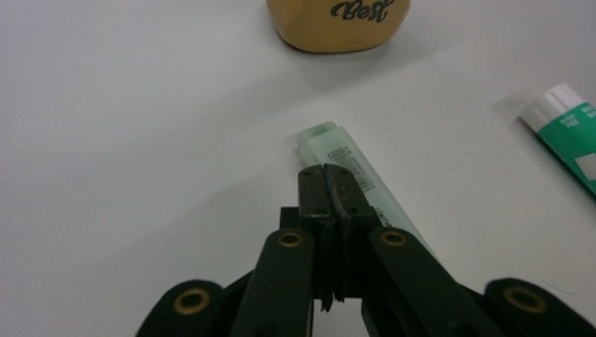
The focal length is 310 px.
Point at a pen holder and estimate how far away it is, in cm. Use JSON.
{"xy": [324, 25], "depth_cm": 16.1}
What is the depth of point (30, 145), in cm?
13.6
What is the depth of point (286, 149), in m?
0.151
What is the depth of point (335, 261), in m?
0.077
